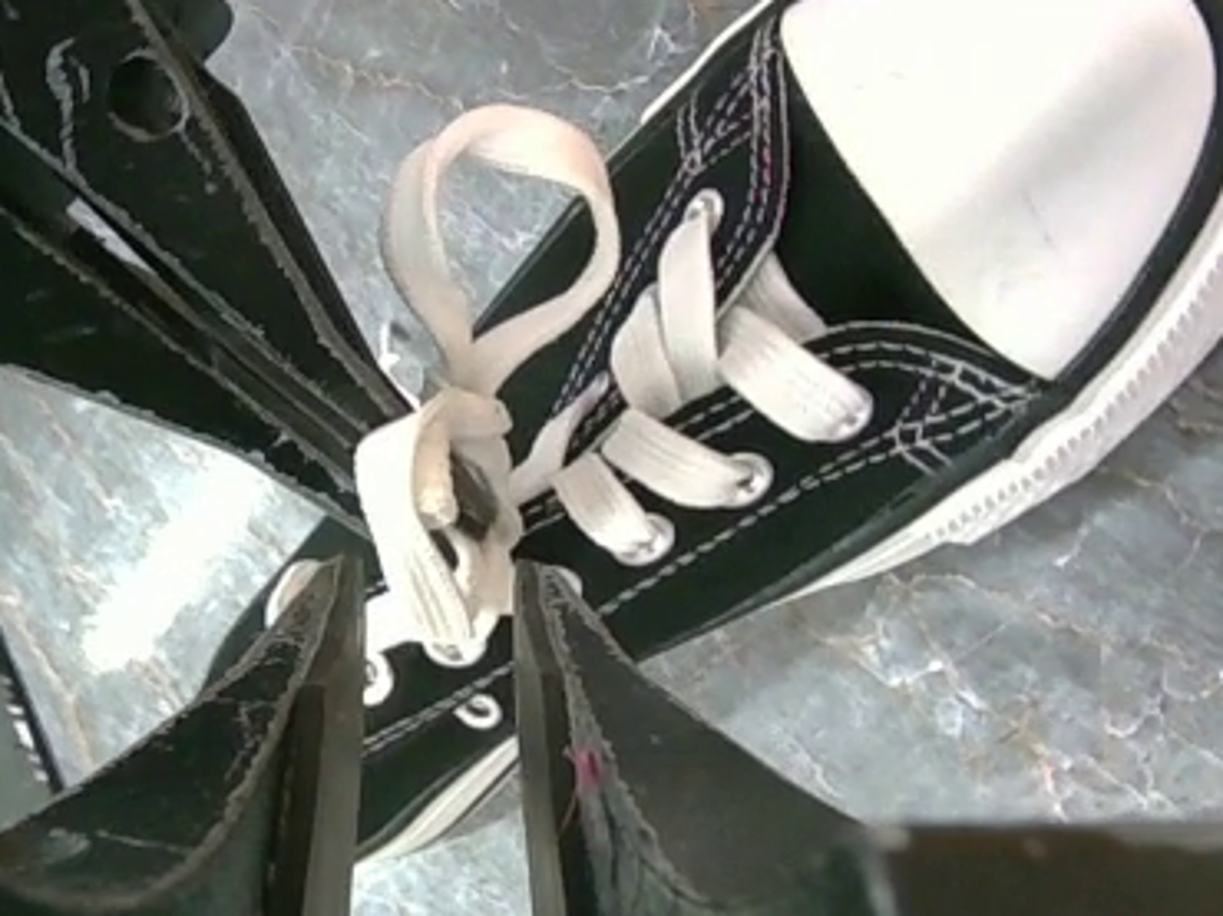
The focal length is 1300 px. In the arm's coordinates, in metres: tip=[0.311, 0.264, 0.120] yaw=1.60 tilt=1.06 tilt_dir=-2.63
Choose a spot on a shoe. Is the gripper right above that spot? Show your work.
Shoe: at (966, 196)
Spot straight below the gripper: (694, 560)
Error right in the image: about 0.040 m
Error up in the image: about 0.050 m
Image right, in the arm's axes = (cos(yaw), sin(yaw)) = (cos(1.60), sin(1.60)) = (-0.029, 1.000)
Image up, in the arm's axes = (-sin(yaw), cos(yaw)) = (-1.000, -0.029)
Move = error right * image right + error up * image up = 0.040 * (-0.029, 1.000) + 0.050 * (-1.000, -0.029) = (-0.051, 0.039) m
Target = tip + move = (0.311, 0.264) + (-0.051, 0.039) = (0.260, 0.303) m
Distance to move = sqrt((-0.051)^2 + 0.039^2) = 0.064 m
Lined up (within 0.02 m)? 0.064 >= 0.02, so no
